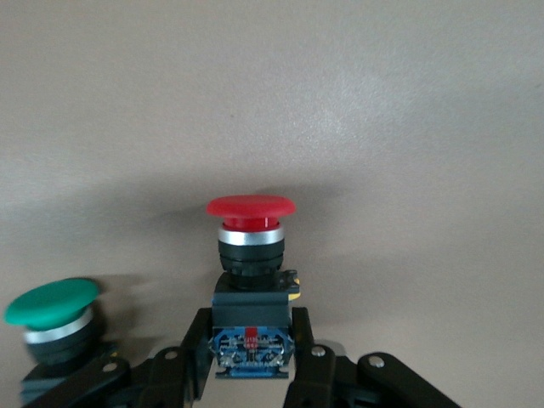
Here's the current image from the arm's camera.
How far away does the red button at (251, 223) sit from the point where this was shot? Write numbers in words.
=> Fourteen centimetres.
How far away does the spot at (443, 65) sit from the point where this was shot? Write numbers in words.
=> Sixteen centimetres.
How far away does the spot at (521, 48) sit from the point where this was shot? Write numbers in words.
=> Sixteen centimetres.
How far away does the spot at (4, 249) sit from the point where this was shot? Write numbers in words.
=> Seventeen centimetres.
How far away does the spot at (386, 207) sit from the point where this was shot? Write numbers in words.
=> Seventeen centimetres.
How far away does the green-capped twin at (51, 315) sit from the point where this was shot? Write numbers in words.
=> Fifteen centimetres.
